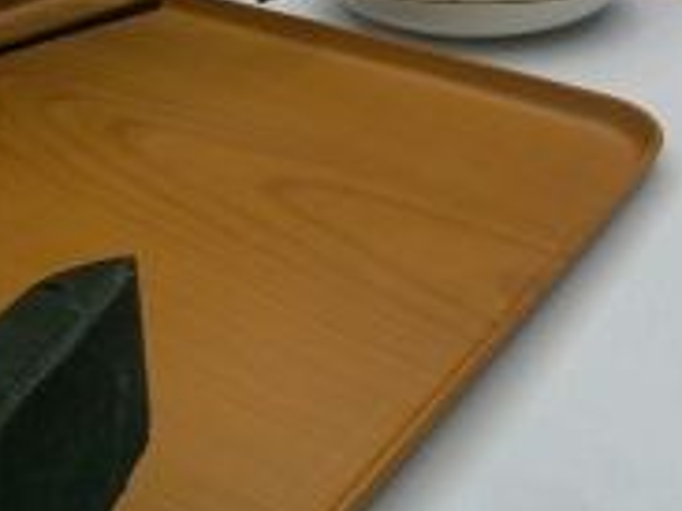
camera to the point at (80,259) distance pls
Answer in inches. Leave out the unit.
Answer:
10.8
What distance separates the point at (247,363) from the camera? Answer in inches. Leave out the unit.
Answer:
9.1
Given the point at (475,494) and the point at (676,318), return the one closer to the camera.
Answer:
point at (475,494)
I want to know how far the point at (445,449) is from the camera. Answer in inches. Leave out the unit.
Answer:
8.1
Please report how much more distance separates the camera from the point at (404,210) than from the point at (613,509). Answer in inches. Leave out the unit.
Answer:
4.0
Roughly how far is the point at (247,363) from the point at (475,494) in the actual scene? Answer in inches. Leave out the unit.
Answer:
2.9
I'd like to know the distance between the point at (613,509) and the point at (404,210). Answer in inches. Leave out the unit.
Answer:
5.3
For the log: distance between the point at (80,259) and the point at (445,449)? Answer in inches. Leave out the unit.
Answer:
5.6
